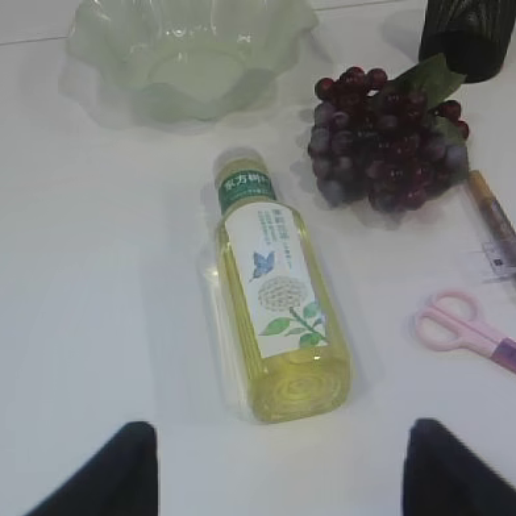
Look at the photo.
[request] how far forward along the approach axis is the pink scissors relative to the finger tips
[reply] 282mm
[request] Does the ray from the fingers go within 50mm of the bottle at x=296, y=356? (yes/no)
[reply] No
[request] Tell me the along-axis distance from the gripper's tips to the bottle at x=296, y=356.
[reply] 208mm
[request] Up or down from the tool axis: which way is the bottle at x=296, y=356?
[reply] Down
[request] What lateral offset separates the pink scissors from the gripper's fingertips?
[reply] 131mm right
